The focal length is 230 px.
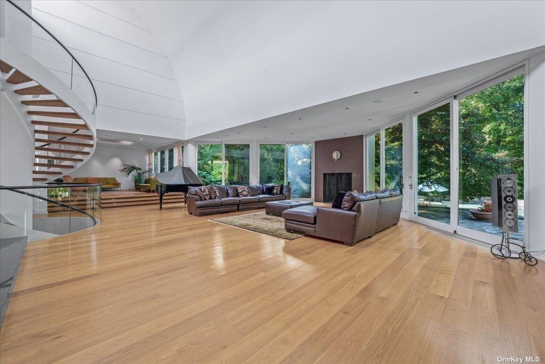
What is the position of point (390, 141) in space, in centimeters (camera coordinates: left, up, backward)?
(-362, 125, -715)

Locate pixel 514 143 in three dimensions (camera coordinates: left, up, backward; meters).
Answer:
(-3.61, 0.57, -3.47)

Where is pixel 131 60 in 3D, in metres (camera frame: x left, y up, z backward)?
(4.72, 4.04, -7.77)

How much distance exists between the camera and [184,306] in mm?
1936

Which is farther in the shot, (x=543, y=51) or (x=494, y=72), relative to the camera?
(x=494, y=72)

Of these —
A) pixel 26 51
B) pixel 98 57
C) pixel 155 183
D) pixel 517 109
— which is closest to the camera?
pixel 517 109

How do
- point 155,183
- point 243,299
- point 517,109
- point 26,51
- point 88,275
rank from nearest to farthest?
point 243,299, point 88,275, point 517,109, point 26,51, point 155,183

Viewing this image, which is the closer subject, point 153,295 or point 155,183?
point 153,295

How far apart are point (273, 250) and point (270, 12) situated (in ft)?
15.5

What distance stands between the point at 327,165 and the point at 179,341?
9.17 metres

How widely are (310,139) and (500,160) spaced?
22.5ft

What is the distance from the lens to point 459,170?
172 inches

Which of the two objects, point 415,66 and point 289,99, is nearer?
point 415,66

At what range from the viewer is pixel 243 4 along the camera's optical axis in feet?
16.5

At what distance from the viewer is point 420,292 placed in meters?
2.18

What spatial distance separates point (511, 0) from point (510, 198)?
241cm

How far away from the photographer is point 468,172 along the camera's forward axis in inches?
165

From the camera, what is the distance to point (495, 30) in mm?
2951

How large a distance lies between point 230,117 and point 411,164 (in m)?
5.29

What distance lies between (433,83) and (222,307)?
461 cm

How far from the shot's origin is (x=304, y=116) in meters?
6.18

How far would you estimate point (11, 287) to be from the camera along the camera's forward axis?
2.18 metres

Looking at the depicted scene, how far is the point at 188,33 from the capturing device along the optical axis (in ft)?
22.0
